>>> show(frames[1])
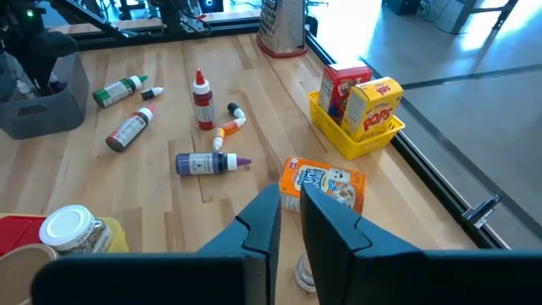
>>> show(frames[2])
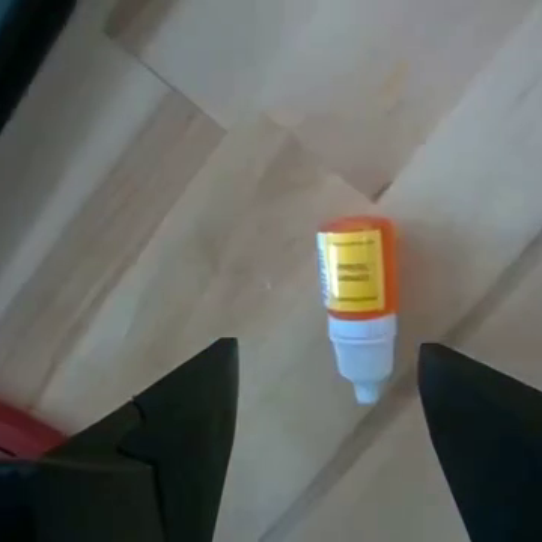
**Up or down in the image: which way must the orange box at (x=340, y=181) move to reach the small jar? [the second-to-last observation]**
Down

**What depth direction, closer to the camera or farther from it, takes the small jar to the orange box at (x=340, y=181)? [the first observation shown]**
Farther

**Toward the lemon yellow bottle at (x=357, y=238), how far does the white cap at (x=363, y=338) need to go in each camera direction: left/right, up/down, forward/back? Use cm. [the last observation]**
0.2cm left / 2.5cm up / 0.5cm back

